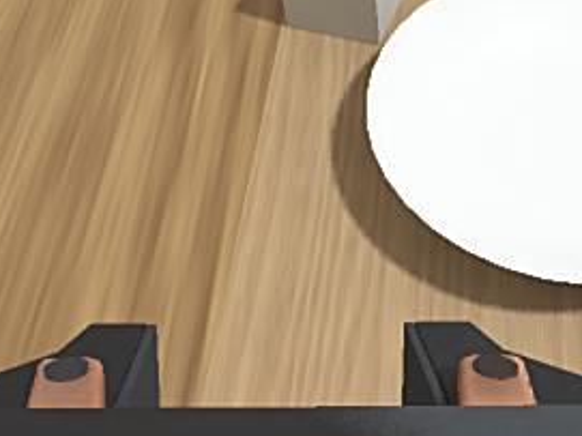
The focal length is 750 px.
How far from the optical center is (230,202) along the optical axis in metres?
0.203

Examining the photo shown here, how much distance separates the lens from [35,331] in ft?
0.628

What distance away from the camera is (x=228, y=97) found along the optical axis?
22.4 centimetres

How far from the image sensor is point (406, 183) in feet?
0.571

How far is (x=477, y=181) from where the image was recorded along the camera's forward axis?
19.0cm

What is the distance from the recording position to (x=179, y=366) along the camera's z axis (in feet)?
0.592

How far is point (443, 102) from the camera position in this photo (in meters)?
0.203

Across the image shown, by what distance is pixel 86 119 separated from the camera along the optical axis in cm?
22.8
